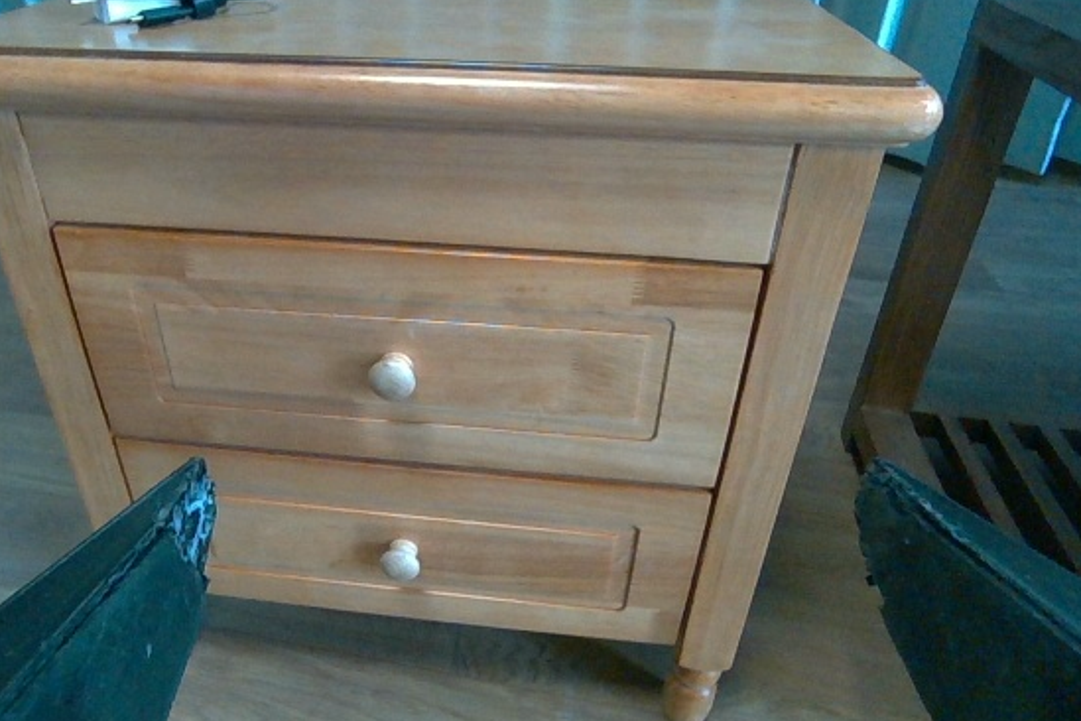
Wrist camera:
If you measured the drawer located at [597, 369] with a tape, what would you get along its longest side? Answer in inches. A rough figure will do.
Somewhere around 14 inches.
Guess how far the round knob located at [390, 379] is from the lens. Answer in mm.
The depth is 419 millimetres.
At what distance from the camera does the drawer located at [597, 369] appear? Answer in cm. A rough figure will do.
It's 42 centimetres away.
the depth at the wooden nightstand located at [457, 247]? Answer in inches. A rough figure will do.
15 inches, roughly.
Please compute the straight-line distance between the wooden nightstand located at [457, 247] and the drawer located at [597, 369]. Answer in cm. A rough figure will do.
About 10 centimetres.
